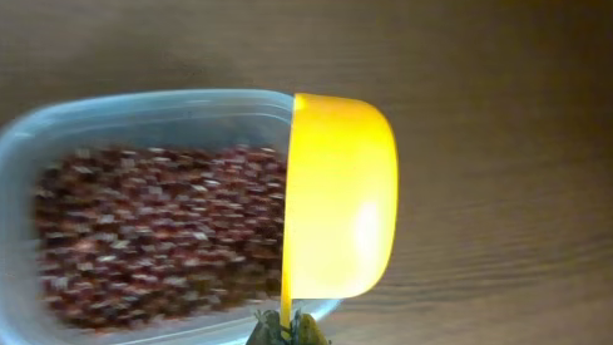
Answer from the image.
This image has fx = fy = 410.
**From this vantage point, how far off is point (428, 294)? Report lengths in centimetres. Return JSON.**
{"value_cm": 28.2}

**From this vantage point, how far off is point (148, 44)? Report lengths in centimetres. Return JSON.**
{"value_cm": 27.5}

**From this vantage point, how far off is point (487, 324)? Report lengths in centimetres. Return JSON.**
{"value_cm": 28.8}

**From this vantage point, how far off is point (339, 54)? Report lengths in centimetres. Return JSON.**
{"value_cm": 31.7}

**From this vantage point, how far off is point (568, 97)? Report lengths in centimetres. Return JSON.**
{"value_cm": 37.6}

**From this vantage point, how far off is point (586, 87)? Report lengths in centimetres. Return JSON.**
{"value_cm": 38.6}

